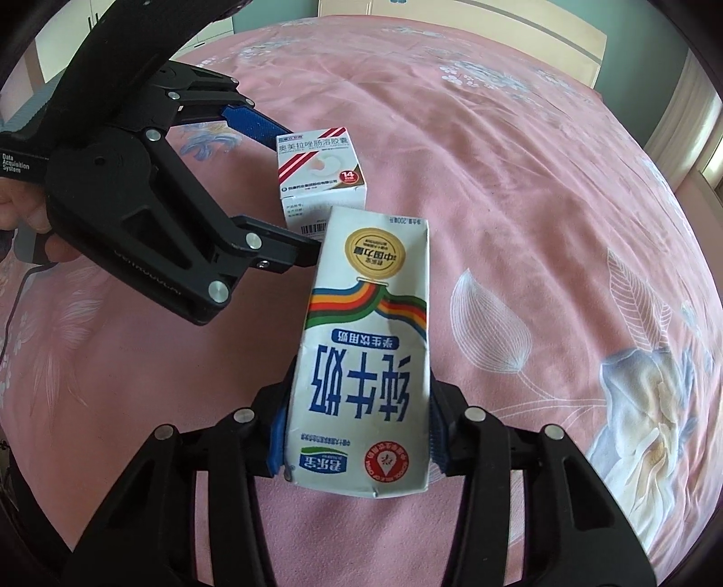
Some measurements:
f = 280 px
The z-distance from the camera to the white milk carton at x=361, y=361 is 9.5 cm.
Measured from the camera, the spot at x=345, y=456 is 7.7 cm away.
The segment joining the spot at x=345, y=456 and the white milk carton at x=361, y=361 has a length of 3.3 cm.
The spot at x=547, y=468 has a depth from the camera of 4.8 cm.
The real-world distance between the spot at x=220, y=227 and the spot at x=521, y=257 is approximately 17.4 cm.
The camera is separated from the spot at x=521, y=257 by 16.1 cm.
